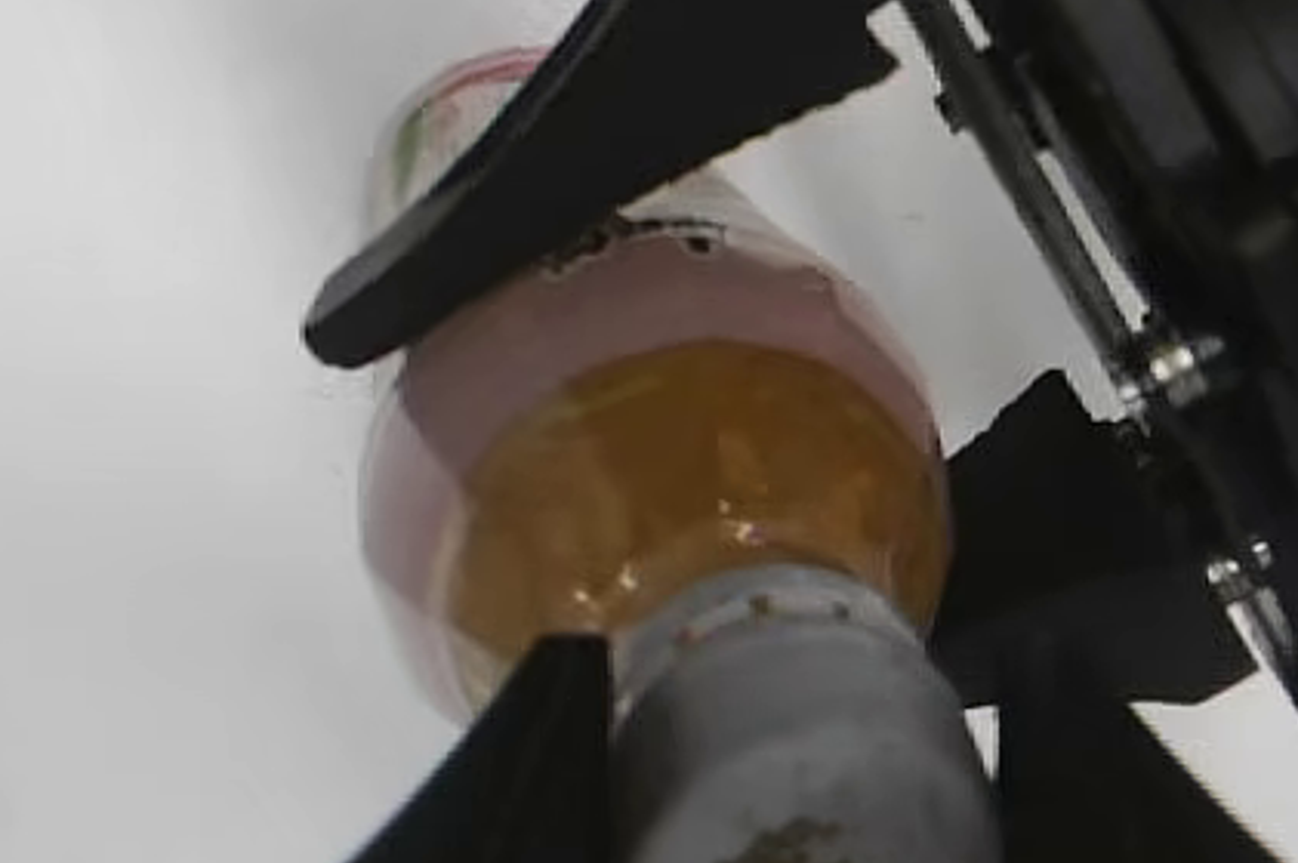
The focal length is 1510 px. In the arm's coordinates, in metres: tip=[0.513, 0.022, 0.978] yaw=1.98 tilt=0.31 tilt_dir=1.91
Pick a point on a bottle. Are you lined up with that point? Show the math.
Bottle: at (649, 457)
Where the gripper would land: (809, 762)
Error right in the image: about -0.006 m
Error up in the image: about 0.014 m
Image right, in the arm's axes = (cos(yaw), sin(yaw)) = (cos(1.98), sin(1.98)) = (-0.398, 0.917)
Image up, in the arm's axes = (-sin(yaw), cos(yaw)) = (-0.917, -0.398)
Move = error right * image right + error up * image up = -0.006 * (-0.398, 0.917) + 0.014 * (-0.917, -0.398) = (-0.010, -0.011) m
Goal = tip + move = (0.513, 0.022) + (-0.010, -0.011) = (0.503, 0.011) m
Distance to move = sqrt((-0.010)^2 + (-0.011)^2) = 0.015 m
Lined up (within 0.02 m)? 0.015 < 0.02, so yes
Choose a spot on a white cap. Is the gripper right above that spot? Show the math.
White cap: at (809, 842)
Where the gripper would land: (809, 762)
Error right in the image: about -0.005 m
Error up in the image: about 0.004 m
Image right, in the arm's axes = (cos(yaw), sin(yaw)) = (cos(1.98), sin(1.98)) = (-0.398, 0.917)
Image up, in the arm's axes = (-sin(yaw), cos(yaw)) = (-0.917, -0.398)
Move = error right * image right + error up * image up = -0.005 * (-0.398, 0.917) + 0.004 * (-0.917, -0.398) = (-0.002, -0.006) m
Goal = tip + move = (0.513, 0.022) + (-0.002, -0.006) = (0.511, 0.016) m
Distance to move = sqrt((-0.002)^2 + (-0.006)^2) = 0.006 m
Lined up (within 0.02 m)? 0.006 < 0.02, so yes
